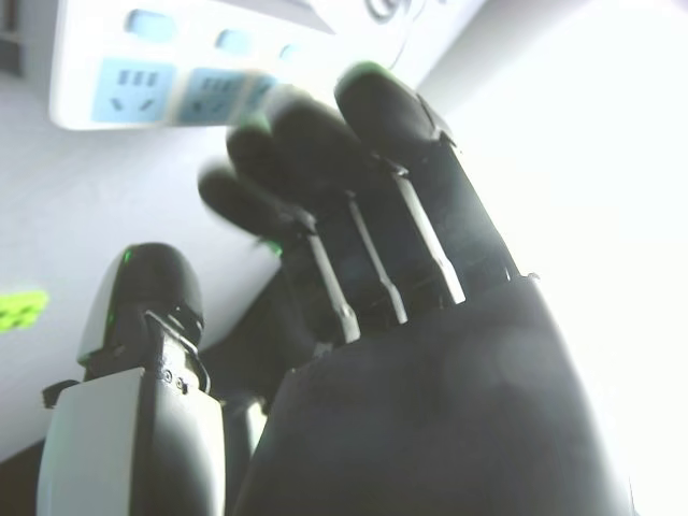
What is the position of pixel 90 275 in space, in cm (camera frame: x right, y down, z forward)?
(-22.5, 0.7, 28.5)

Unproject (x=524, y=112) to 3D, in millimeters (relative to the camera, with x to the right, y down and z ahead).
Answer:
(219, -212, 476)

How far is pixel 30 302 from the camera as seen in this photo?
258mm

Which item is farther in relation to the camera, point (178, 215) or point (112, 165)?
point (178, 215)

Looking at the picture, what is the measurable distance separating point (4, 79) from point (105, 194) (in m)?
0.10

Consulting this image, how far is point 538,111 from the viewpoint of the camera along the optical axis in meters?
0.47

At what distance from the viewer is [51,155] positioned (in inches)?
7.15

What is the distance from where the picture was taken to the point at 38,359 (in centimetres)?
32.9

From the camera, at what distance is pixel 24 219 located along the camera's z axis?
0.20 meters

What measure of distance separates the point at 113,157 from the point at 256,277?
1.300ft

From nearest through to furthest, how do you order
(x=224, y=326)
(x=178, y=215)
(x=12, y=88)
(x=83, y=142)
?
(x=12, y=88) → (x=83, y=142) → (x=178, y=215) → (x=224, y=326)

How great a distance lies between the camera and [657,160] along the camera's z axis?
0.44 metres

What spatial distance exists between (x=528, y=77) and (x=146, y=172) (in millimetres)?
457

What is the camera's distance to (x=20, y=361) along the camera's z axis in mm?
311

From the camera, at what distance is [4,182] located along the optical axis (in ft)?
0.57

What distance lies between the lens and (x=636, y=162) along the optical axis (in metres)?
0.45

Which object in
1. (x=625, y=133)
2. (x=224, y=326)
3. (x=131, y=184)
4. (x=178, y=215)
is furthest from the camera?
(x=224, y=326)

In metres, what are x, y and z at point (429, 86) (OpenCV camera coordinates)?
(0.079, -0.217, 0.418)

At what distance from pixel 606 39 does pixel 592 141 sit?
0.12 m

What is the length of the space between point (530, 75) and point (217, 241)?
441 millimetres

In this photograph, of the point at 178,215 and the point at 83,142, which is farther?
the point at 178,215

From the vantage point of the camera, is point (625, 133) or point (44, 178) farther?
point (625, 133)

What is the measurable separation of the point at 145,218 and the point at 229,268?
0.21 metres
